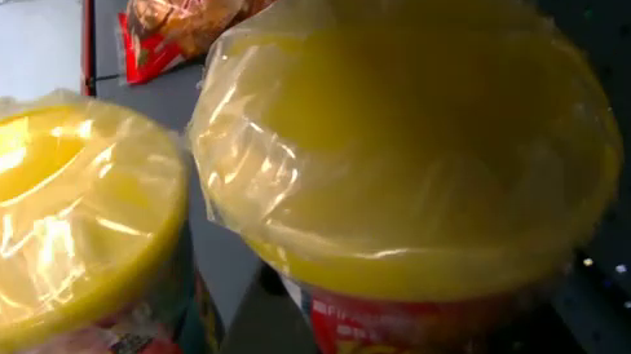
Question: Quick one: depth of the point at (107, 32)?
Answer: ~22.3 in

Question: Can you tell how far the point at (150, 75) is from the camera?
Answer: ~19.5 in

Question: If I'm looking through this camera, how far away is the point at (586, 314)?
Answer: ~10.0 in

Question: Please compute the straight-line distance between the point at (107, 32) and the point at (586, 314).
Answer: ~23.8 in

Question: how far away is the point at (215, 26) from the camera in this shot
Answer: ~19.2 in

